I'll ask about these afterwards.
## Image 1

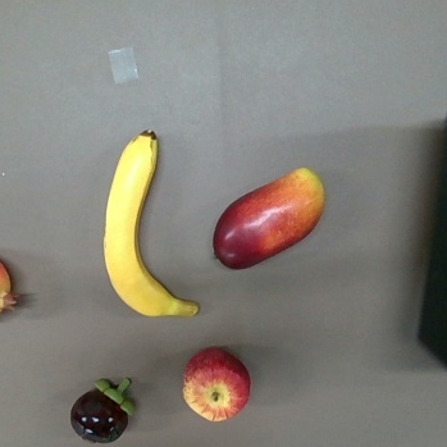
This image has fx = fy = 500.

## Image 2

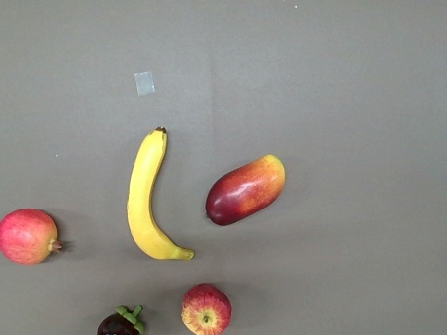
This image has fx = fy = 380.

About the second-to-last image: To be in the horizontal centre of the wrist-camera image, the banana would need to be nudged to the right.
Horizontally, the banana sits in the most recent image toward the left.
